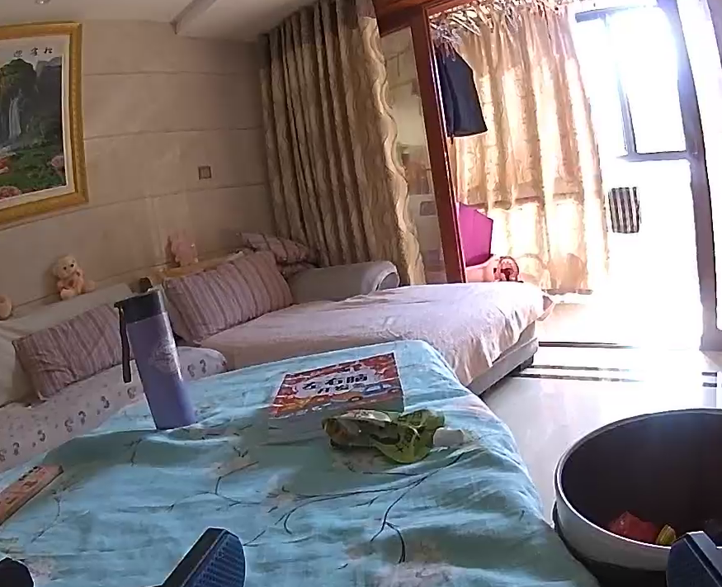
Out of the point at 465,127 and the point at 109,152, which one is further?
the point at 465,127

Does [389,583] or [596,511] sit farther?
[596,511]

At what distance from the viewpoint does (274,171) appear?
10.783 feet

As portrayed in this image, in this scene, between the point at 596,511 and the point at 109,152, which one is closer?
the point at 596,511

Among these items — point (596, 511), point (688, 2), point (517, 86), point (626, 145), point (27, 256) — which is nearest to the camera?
point (596, 511)

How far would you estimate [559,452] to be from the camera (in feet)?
4.473

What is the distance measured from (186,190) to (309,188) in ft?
2.494

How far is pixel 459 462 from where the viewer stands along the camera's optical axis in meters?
0.411

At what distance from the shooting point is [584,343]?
2418mm

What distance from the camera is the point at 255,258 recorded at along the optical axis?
2.719 meters

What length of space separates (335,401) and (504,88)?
12.336 ft

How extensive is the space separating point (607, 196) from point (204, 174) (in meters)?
2.749

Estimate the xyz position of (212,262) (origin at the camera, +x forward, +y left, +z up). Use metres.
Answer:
(2.830, 0.851, 0.199)

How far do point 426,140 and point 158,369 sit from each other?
8.651 ft

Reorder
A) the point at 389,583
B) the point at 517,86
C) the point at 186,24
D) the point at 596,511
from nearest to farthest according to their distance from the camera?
the point at 389,583, the point at 596,511, the point at 186,24, the point at 517,86

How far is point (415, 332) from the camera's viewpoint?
1.585 metres

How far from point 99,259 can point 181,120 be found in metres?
0.979

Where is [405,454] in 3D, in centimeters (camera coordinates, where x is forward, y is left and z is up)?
(45.6, -4.0, -15.0)

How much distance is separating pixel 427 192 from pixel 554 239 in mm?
1300

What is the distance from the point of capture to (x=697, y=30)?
172.2 cm

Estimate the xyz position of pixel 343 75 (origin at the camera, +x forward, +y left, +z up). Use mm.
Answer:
(2769, 142, 1269)

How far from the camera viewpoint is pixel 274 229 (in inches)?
133.09

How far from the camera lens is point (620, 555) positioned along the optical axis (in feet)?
0.742
